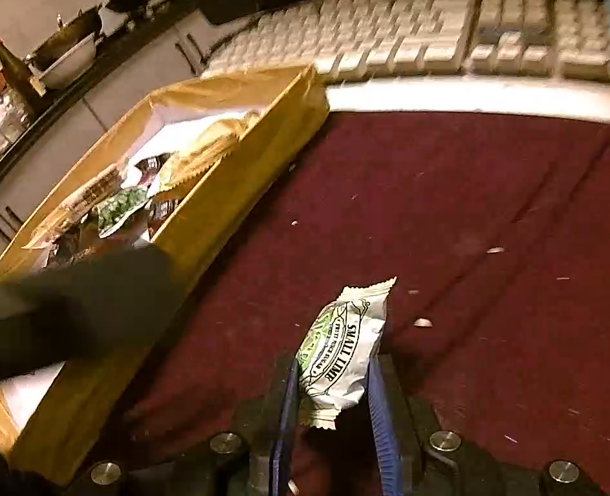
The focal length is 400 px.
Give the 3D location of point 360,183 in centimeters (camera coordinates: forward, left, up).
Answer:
(22.5, -3.2, 3.7)

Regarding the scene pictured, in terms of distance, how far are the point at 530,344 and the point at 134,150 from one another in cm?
40.5

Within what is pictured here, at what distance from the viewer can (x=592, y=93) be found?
196mm

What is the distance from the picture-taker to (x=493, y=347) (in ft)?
0.442

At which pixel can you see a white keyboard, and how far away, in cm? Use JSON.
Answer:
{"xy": [411, 27], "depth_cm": 28.3}

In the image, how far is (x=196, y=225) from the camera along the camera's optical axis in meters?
0.208

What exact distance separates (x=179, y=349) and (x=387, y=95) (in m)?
0.221

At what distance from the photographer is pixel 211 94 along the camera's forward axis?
353 mm

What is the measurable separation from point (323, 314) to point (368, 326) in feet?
0.059

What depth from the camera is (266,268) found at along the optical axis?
21.0 cm

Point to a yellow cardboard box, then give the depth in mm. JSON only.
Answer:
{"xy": [250, 156], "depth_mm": 230}

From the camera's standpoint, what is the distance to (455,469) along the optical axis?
6.6 cm

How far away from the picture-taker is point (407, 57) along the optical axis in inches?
10.38

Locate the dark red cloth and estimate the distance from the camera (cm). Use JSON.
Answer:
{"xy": [547, 273], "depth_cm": 14.4}

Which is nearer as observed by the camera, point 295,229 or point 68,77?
point 295,229

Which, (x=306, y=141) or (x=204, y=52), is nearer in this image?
(x=306, y=141)

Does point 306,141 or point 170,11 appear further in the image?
point 170,11

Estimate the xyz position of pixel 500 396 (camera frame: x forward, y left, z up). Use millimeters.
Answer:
(122, -68, -52)

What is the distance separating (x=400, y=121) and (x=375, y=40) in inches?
3.84

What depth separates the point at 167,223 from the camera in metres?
0.194
